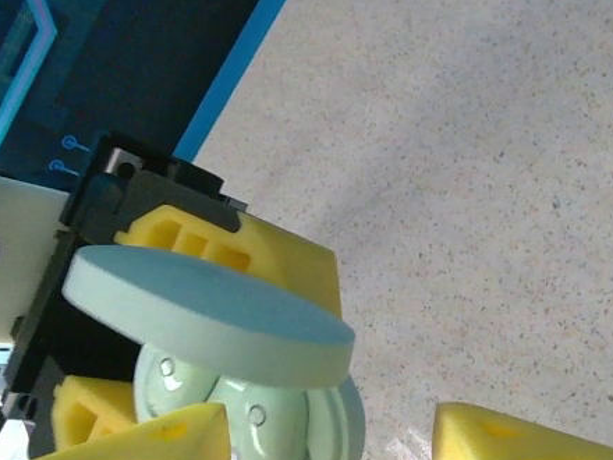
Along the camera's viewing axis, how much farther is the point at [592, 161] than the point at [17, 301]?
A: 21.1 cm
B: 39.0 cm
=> A
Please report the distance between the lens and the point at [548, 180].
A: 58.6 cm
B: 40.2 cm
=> B
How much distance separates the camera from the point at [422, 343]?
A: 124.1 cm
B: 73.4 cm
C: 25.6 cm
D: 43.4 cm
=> D
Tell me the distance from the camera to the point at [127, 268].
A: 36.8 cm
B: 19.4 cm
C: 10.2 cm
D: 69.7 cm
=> C
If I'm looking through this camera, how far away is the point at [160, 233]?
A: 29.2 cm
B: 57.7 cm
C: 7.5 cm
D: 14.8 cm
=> D
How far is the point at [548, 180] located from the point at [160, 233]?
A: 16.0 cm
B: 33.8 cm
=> B
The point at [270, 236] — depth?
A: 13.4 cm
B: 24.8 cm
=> A
